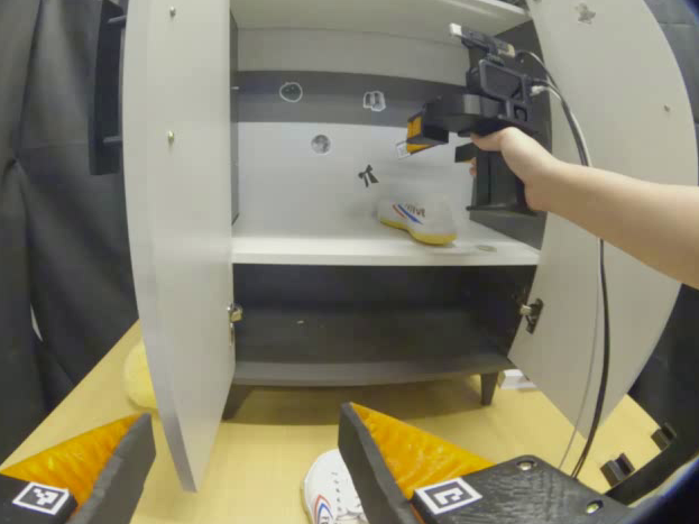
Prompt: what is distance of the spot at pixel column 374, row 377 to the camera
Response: approximately 48.2 centimeters

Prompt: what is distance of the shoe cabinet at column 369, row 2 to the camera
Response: approximately 41.3 centimeters

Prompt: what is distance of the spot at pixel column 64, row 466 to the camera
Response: approximately 7.0 centimeters

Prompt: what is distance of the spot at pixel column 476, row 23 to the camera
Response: approximately 44.7 centimeters

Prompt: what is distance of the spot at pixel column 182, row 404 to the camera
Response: approximately 21.1 centimeters

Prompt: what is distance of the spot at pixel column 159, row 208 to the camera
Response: approximately 16.6 centimeters

